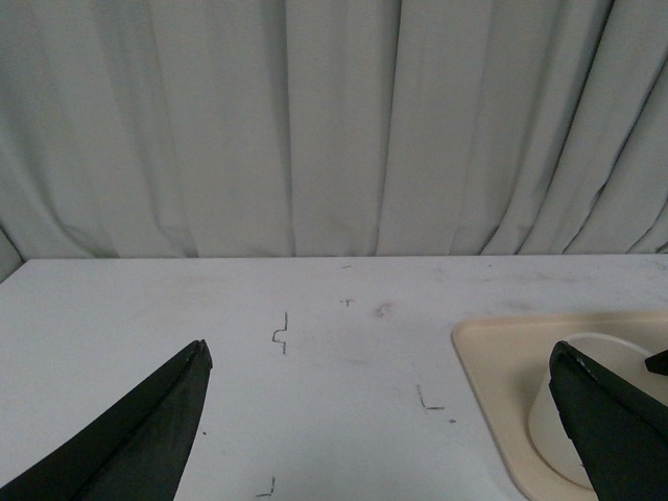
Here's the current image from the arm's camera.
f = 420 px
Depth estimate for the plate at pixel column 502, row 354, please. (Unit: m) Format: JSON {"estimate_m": 0.448}
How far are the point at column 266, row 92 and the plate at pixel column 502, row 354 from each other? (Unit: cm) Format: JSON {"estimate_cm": 39.1}
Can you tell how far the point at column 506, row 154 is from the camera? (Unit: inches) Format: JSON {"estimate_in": 21.0}
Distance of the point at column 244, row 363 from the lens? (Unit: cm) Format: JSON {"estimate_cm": 43.9}
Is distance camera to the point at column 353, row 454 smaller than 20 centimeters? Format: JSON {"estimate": false}
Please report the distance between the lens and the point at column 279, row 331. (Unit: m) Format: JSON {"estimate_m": 0.482}
